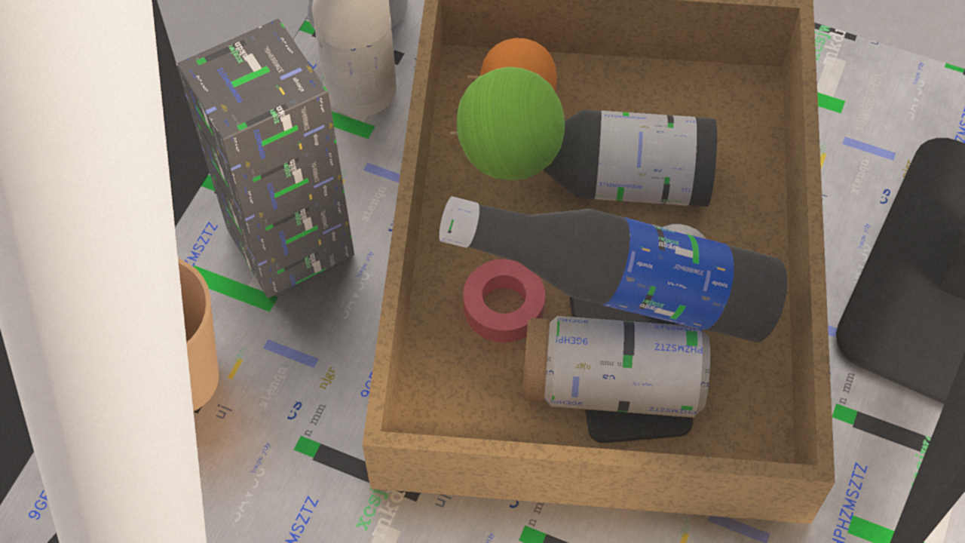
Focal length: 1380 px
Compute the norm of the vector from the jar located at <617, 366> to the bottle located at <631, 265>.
Somewhere around 7.4 cm.

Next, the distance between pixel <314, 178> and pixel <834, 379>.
Around 39.5 cm, point to point.

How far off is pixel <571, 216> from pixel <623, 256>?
The distance is about 4.3 cm.

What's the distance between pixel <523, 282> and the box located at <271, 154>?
The distance is about 21.9 cm.

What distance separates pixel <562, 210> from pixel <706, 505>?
Approximately 26.0 cm.

